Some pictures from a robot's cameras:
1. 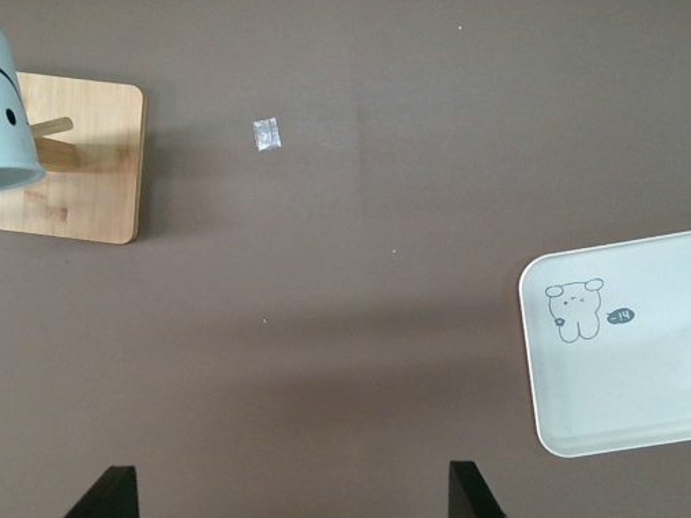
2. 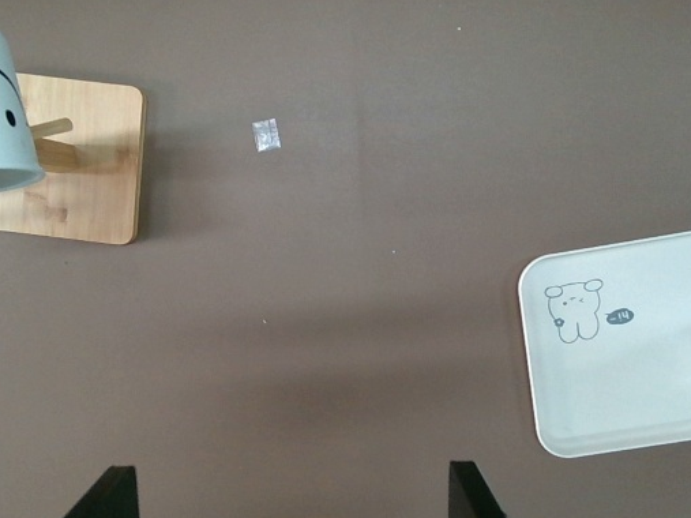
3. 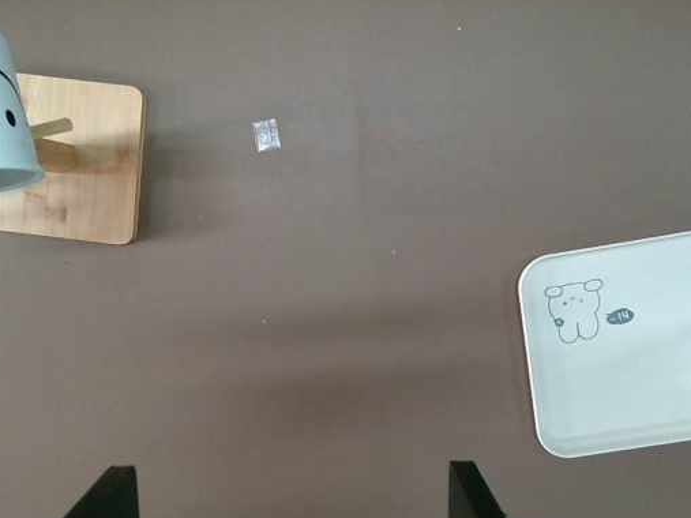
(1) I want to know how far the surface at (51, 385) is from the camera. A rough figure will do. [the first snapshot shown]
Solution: The camera is 0.56 m from the surface at (51, 385).
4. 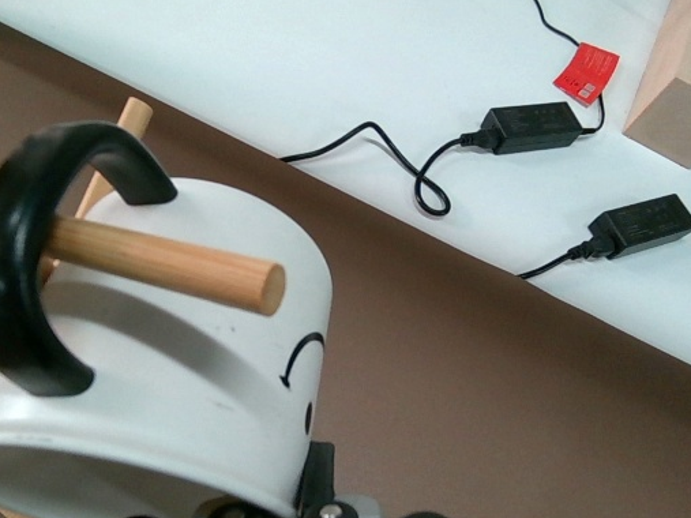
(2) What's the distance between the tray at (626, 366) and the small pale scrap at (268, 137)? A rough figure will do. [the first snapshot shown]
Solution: roughly 0.44 m
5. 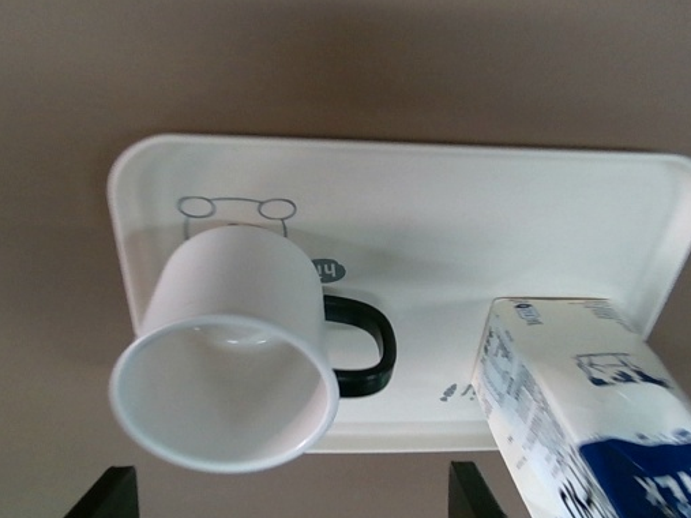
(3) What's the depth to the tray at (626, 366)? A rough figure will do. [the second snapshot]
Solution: Depth: 0.55 m.
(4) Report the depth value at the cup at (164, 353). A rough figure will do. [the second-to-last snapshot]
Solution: It's 0.12 m away.
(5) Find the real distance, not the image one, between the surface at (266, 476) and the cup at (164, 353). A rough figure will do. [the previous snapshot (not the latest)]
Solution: Best guess: 0.04 m.
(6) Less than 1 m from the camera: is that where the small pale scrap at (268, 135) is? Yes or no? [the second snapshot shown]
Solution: Yes
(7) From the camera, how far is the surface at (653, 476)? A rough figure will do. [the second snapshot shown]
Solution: 0.56 m from the camera.
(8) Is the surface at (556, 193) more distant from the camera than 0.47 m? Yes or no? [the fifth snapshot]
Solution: No
